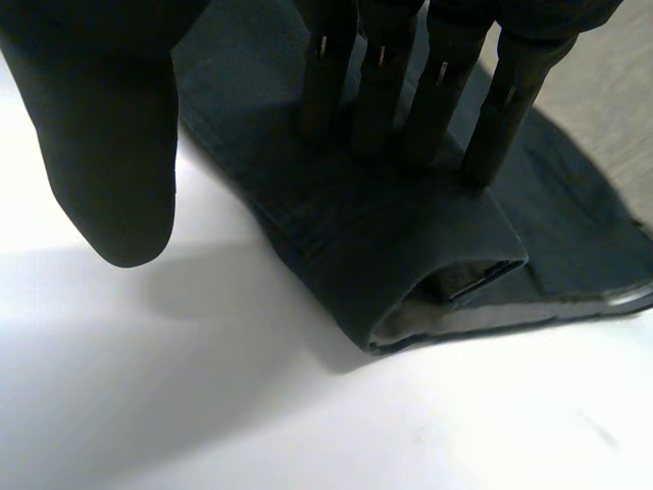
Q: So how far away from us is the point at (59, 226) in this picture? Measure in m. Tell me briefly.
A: Seen from the camera, the point at (59, 226) lies at a depth of 0.139 m.
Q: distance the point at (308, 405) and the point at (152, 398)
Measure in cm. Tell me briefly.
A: The distance separating the point at (308, 405) and the point at (152, 398) is roughly 5.2 cm.
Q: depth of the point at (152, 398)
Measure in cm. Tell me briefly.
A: The point at (152, 398) is at a depth of 12.3 cm.
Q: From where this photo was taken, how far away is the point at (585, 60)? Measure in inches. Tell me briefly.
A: Along the camera's viewing axis, the point at (585, 60) is 26.0 in out.
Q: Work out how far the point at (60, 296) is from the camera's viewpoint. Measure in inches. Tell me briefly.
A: The point at (60, 296) sits 5.0 in from the camera.
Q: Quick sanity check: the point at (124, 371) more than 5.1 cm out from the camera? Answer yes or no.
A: Yes
